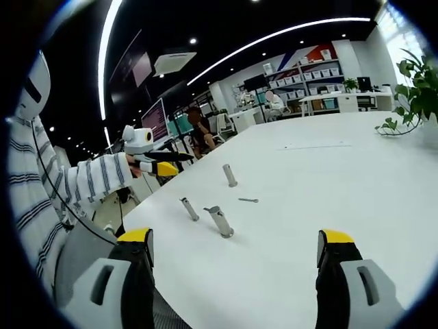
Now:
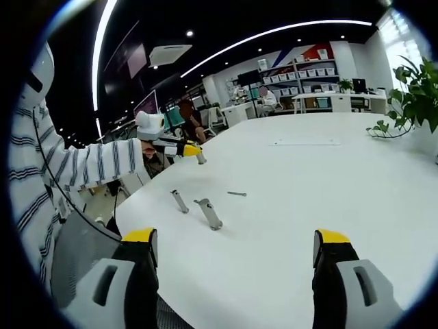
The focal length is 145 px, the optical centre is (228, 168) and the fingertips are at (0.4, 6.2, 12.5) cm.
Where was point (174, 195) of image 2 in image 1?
[183, 203]
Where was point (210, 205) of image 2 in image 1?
[221, 213]
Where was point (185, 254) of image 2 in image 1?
[195, 263]
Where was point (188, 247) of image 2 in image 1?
[198, 256]
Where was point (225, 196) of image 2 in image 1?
[237, 203]
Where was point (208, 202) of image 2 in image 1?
[219, 210]
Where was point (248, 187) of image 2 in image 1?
[259, 192]
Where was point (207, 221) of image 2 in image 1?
[217, 228]
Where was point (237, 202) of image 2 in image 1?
[249, 208]
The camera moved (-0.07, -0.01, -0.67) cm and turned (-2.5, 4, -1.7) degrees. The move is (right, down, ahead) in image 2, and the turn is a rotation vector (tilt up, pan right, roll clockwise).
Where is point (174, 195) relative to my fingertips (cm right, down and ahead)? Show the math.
Match in image 1: (183, 203)
Lens distortion: small
Without the rotation = (183, 203) rotated by (2.5, -4, 1.7) degrees = (171, 196)
Shift in x = 171 - 174 = -3 px, too small to triangulate
Estimated depth: about 31.0 cm
Right of the camera: about -12.3 cm
Down from the camera: about 6.3 cm
Offset = (right, down, depth) - fingertips = (-12.3, 6.3, 31.0) - (0.4, 6.2, 12.5) = (-12.7, 0.1, 18.5) cm
Is that point where the fingertips would close? no
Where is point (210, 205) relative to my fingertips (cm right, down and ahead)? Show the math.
Match in image 1: (221, 213)
Lens distortion: small
Without the rotation = (221, 213) rotated by (2.5, -4, 1.7) degrees = (210, 206)
Shift in y = 206 - 205 = 1 px, too small to triangulate
Estimated depth: about 23.7 cm
Right of the camera: about -3.0 cm
Down from the camera: about 6.2 cm
Offset = (right, down, depth) - fingertips = (-3.0, 6.2, 23.7) - (0.4, 6.2, 12.5) = (-3.4, 0.0, 11.2) cm
Is that point where the fingertips would close? no
